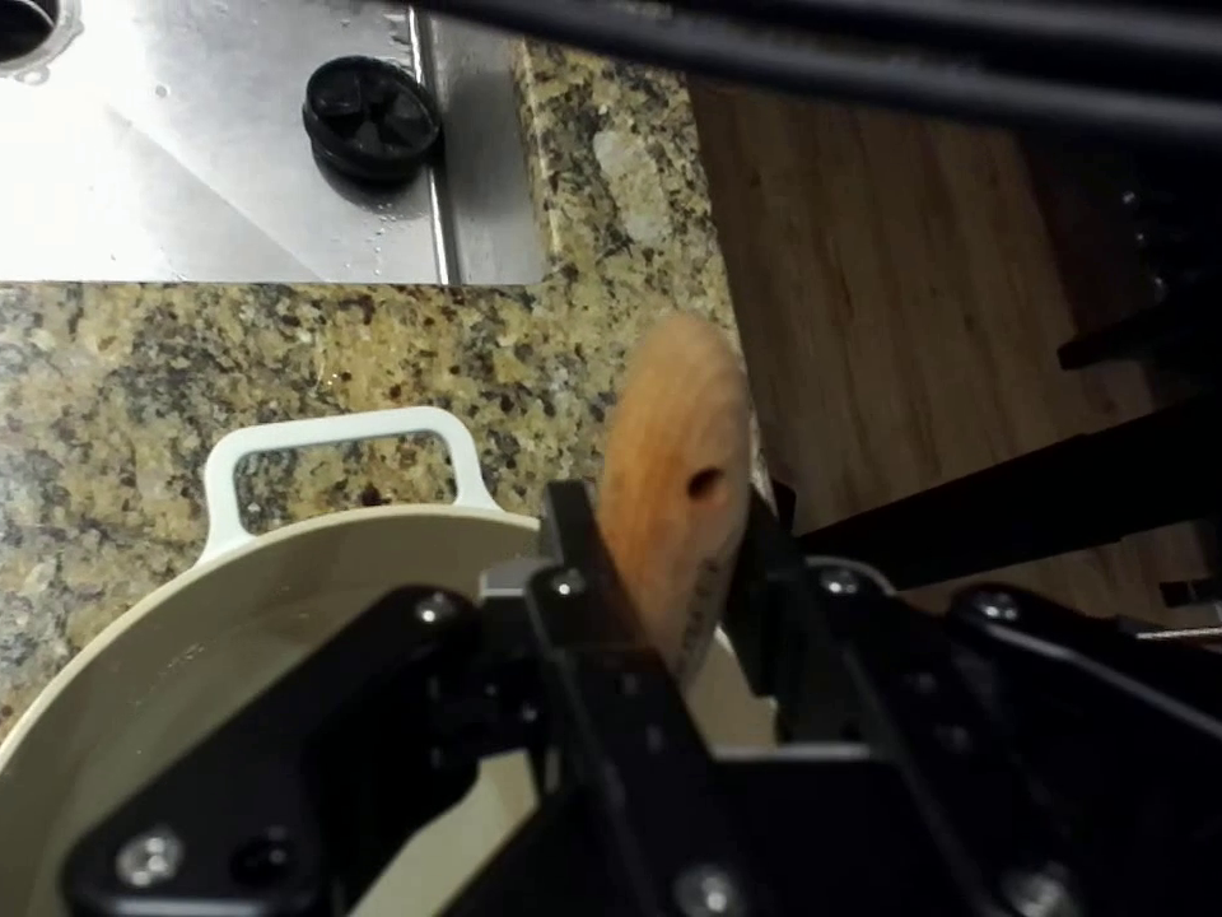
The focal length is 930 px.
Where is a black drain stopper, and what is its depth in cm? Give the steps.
Position in the image: (372, 119)
Edge pixels: (302, 110), (440, 130)
Size in pixels = sqrt((440 - 302)^2 + (130 - 110)^2) = 139 px
Real size: about 8.6 cm
Distance = focal length * real size / size in pixels = 930 * 8.6 / 139 = 57.5 cm
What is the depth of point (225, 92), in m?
0.59
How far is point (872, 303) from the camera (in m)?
1.61
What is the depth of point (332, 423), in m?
0.27
